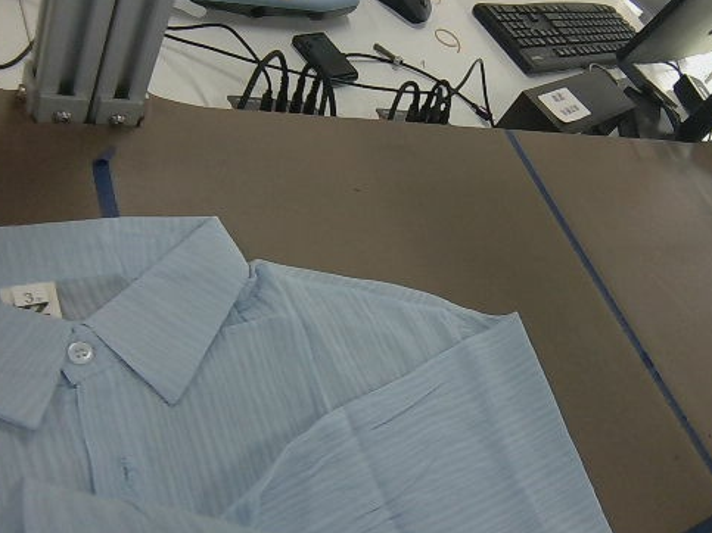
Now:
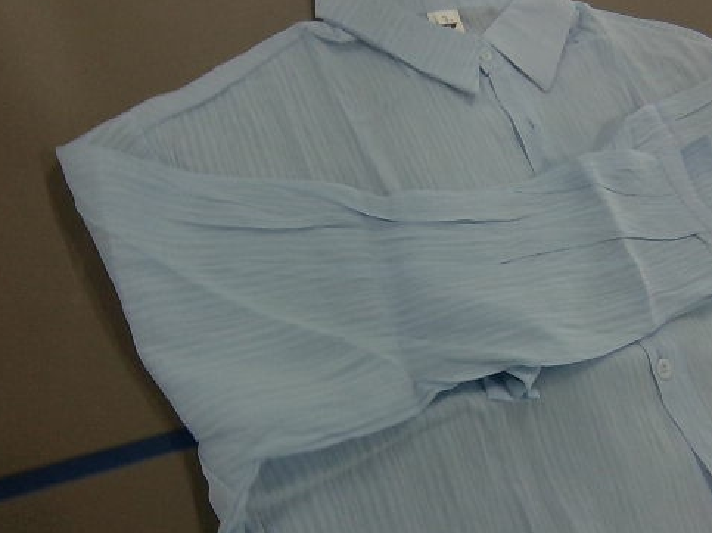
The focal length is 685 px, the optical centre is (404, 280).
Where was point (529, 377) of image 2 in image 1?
out of view
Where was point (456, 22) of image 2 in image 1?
[47, 302]
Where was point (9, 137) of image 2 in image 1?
out of view
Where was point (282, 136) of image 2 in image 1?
out of view
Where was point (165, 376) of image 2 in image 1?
out of view
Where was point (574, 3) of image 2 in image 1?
[251, 264]
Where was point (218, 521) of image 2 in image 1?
out of view
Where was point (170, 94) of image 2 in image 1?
out of view
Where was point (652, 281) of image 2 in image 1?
out of view
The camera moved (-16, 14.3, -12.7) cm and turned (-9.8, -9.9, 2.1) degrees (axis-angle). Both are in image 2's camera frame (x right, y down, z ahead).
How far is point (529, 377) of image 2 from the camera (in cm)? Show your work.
In image 1: out of view, so can't triangulate
Estimated depth ≈ 37.6 cm
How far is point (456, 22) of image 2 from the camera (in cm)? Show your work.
In image 1: (47, 302)
Lens distortion: small
With the camera's turn undone = (47, 302) rotated by (9.8, 9.9, -2.1) degrees = (183, 197)
Shift in x = 183 - 456 = -273 px
Pixels from centre = 183 - 404 = -221 px
Depth = (focal length · move right - pixels from centre · move ahead) / shift = (685 · (-16) - (-221) · (-12.7)) / (-273) = (-10960 - 2806.7) / (-273) = -13766.7 / (-273) = 50.4 cm
